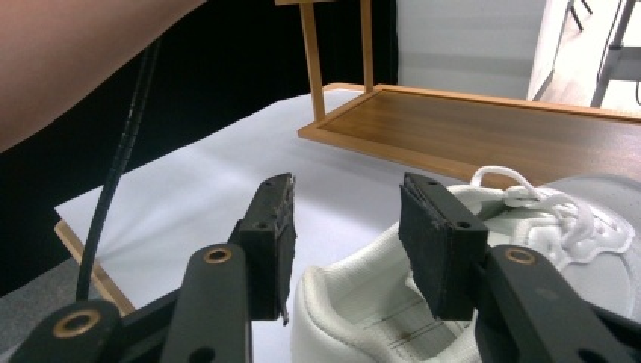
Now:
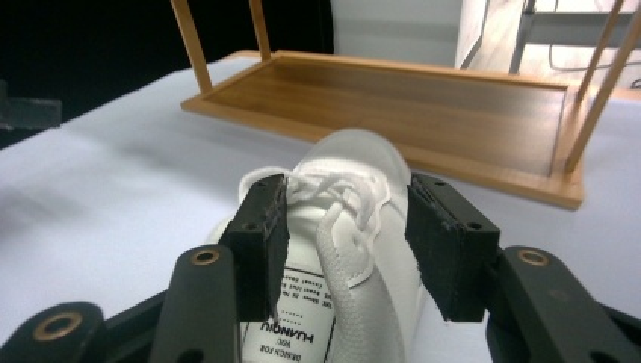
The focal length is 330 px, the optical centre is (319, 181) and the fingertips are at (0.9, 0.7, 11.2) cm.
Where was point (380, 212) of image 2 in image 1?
[600, 253]
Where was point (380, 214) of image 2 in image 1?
[599, 254]
